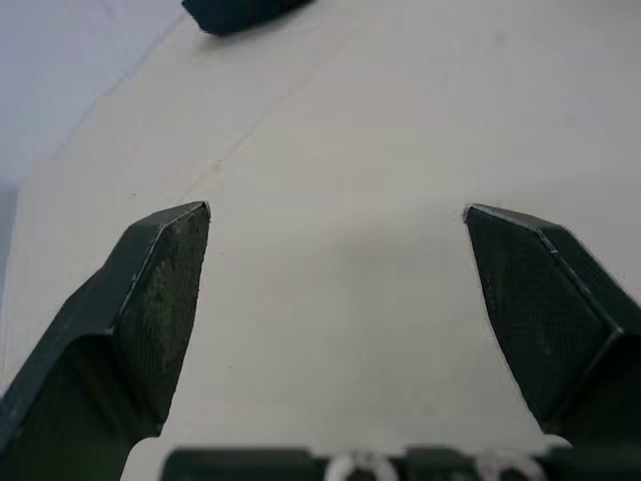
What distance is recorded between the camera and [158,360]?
0.219 ft

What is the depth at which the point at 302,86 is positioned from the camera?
0.341 metres

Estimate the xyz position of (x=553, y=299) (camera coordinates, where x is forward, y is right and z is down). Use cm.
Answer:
(6.5, 3.9, 1.0)

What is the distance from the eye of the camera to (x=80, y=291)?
2.37 inches

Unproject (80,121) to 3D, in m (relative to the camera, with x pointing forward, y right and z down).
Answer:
(0.558, -0.343, -0.169)

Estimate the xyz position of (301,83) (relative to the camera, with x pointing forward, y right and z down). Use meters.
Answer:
(0.346, -0.017, -0.137)

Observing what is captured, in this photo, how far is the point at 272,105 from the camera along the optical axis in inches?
13.80

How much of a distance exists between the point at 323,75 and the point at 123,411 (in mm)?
321

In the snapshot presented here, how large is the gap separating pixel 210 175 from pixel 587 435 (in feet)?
1.031

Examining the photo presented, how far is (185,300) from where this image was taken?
80 mm

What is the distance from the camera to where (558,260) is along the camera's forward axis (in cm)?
6.5

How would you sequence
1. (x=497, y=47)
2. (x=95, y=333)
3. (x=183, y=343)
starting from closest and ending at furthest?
1. (x=95, y=333)
2. (x=183, y=343)
3. (x=497, y=47)

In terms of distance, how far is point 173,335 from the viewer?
7.3 centimetres

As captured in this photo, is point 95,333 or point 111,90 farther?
point 111,90

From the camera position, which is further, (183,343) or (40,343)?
(183,343)

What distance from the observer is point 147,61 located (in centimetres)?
56.1

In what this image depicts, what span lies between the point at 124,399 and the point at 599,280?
7.7cm

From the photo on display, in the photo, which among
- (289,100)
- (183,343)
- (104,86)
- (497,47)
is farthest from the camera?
(104,86)

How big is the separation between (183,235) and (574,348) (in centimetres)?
7.1

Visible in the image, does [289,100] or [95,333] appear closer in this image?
[95,333]

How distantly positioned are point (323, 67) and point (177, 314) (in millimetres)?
316

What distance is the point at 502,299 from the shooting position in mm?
82
